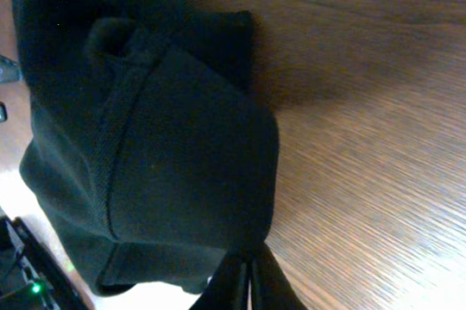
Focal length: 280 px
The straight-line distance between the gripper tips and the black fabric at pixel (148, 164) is 46 mm.
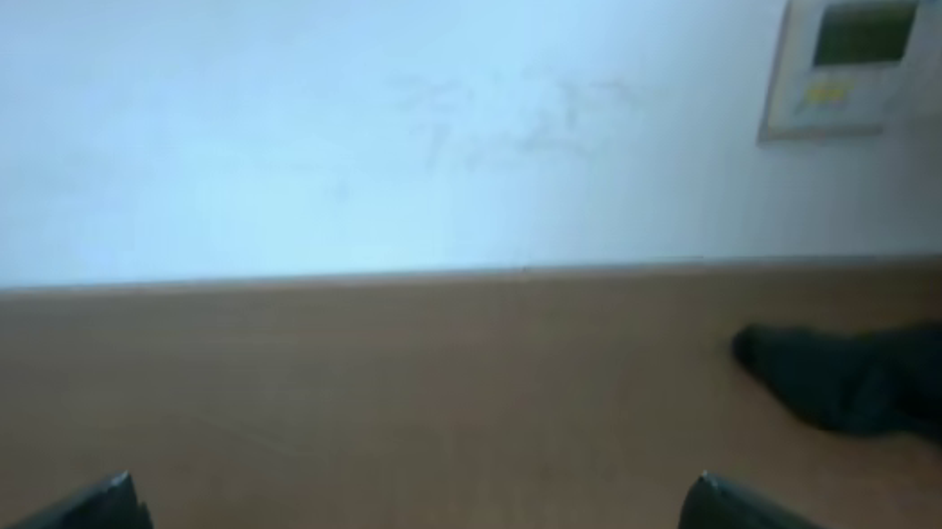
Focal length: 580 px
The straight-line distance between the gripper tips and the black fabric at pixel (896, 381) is 424 mm.
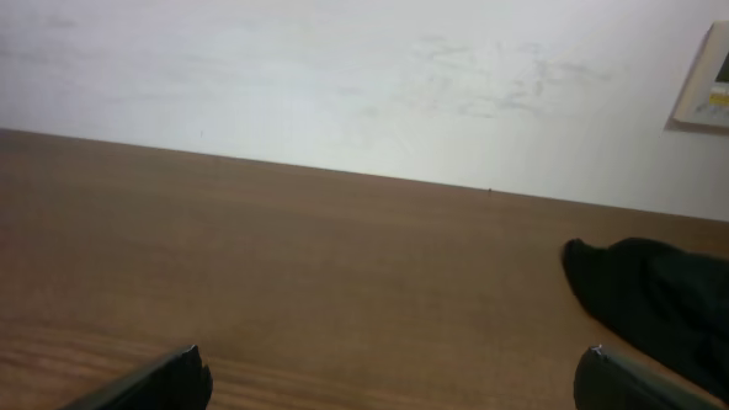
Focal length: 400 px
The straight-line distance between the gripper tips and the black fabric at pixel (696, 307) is 414 mm.
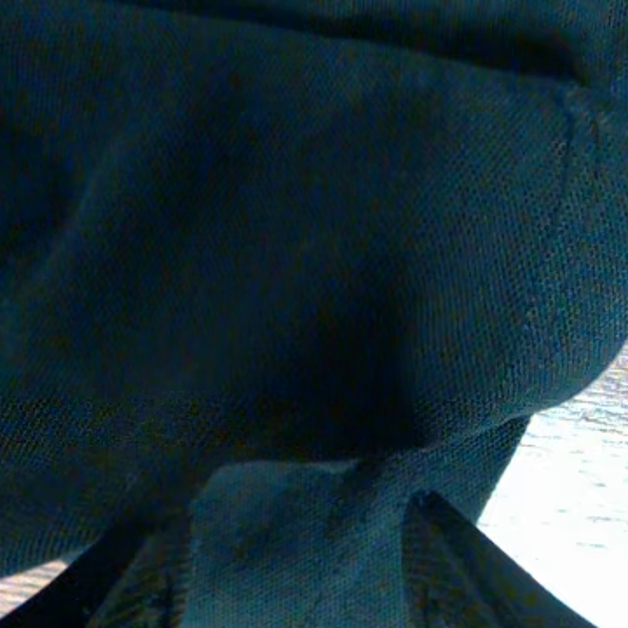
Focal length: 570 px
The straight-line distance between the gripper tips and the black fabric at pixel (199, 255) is 50 mm.
